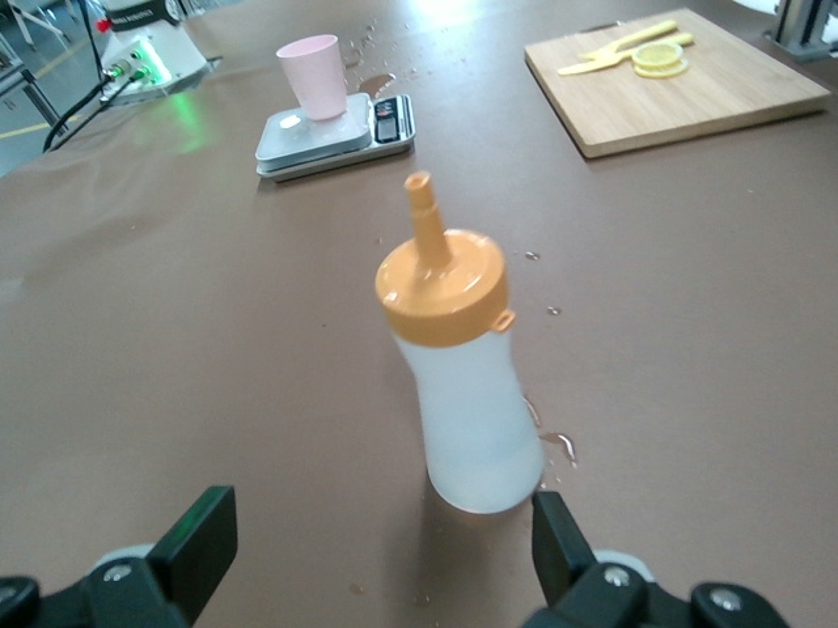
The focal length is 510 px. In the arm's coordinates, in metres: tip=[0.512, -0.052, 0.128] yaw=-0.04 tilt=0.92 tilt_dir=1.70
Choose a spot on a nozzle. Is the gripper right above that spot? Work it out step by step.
Nozzle: at (428, 229)
Spot straight below the gripper: (459, 615)
Gap right in the image ~ 0.025 m (measured parallel to the ground, though from here the point appears left of the landing spot)
Gap up in the image ~ 0.082 m
Image right, in the arm's axes = (cos(yaw), sin(yaw)) = (cos(-0.04), sin(-0.04)) = (0.999, -0.040)
Image up, in the arm's axes = (-sin(yaw), cos(yaw)) = (0.040, 0.999)
Move = gap right * image right + gap up * image up = 0.025 * (0.999, -0.040) + 0.082 * (0.040, 0.999) = (0.028, 0.081) m
Goal = tip + move = (0.512, -0.052) + (0.028, 0.081) = (0.540, 0.029) m
Distance to move = sqrt(0.028**2 + 0.081**2) = 0.086 m
Lined up (within 0.02 m)? 0.086 >= 0.02, so no
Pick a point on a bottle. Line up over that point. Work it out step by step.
Bottle: at (440, 284)
Spot straight below the gripper: (459, 615)
Gap right in the image ~ 0.024 m (measured parallel to the ground, though from here the point appears left of the landing spot)
Gap up in the image ~ 0.072 m
Image right, in the arm's axes = (cos(yaw), sin(yaw)) = (cos(-0.04), sin(-0.04)) = (0.999, -0.040)
Image up, in the arm's axes = (-sin(yaw), cos(yaw)) = (0.040, 0.999)
Move = gap right * image right + gap up * image up = 0.024 * (0.999, -0.040) + 0.072 * (0.040, 0.999) = (0.027, 0.071) m
Goal = tip + move = (0.512, -0.052) + (0.027, 0.071) = (0.539, 0.019) m
Distance to move = sqrt(0.027**2 + 0.071**2) = 0.076 m
Lined up already (within 0.02 m)? 0.076 >= 0.02, so no
